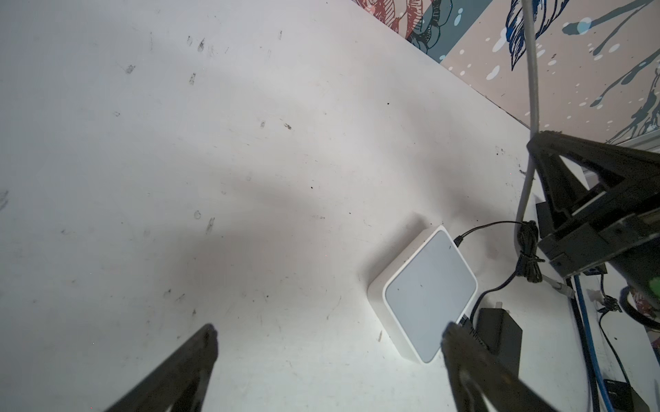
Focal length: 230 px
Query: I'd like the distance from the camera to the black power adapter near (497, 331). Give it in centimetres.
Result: approximately 23.1 cm
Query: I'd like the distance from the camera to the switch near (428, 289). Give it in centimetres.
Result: approximately 20.7 cm
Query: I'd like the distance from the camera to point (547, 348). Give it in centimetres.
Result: approximately 29.8 cm
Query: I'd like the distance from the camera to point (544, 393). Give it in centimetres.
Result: approximately 26.8 cm
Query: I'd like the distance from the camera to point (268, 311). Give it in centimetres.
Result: approximately 16.3 cm
